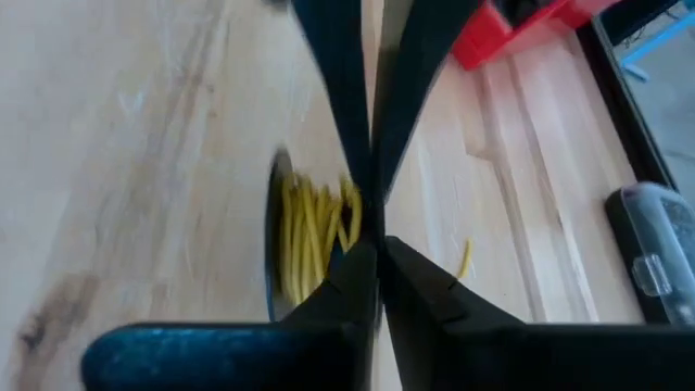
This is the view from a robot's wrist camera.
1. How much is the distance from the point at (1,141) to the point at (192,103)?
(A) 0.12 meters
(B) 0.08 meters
B
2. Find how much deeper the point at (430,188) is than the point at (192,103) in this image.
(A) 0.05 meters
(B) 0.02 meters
A
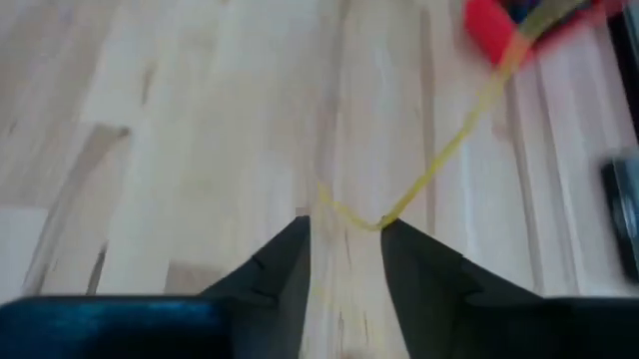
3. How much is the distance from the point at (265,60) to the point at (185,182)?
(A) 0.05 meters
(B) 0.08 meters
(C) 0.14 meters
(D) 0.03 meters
C
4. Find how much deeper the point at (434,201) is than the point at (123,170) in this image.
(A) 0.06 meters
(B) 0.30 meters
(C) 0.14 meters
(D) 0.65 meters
A
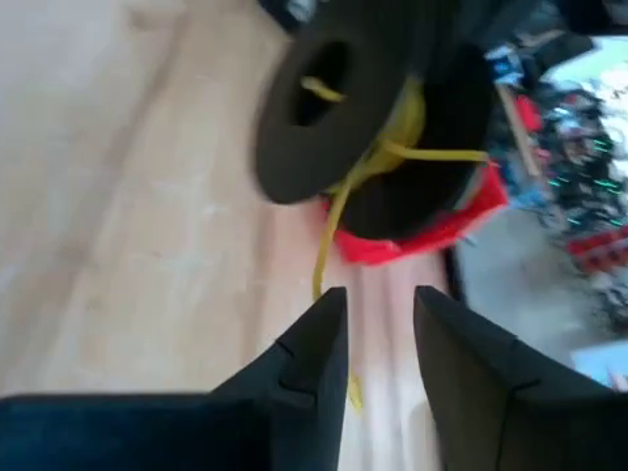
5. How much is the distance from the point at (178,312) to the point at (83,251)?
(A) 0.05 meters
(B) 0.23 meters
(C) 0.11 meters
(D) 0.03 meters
A
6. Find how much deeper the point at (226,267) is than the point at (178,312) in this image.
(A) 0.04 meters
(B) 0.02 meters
A
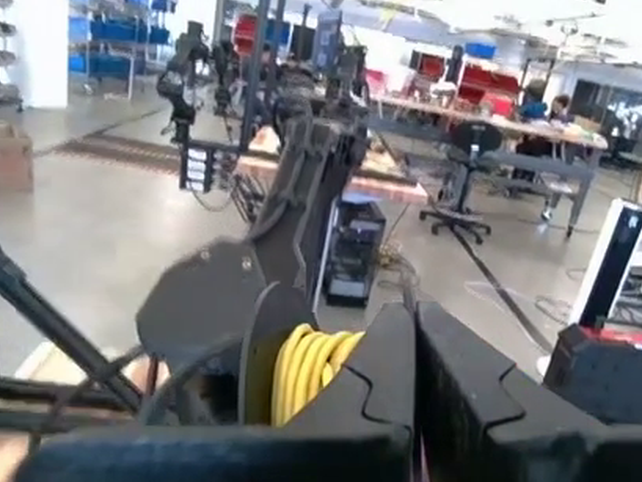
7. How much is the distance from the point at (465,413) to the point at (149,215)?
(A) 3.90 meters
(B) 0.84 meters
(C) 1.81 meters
A
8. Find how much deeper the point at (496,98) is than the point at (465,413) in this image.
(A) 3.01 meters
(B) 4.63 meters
B
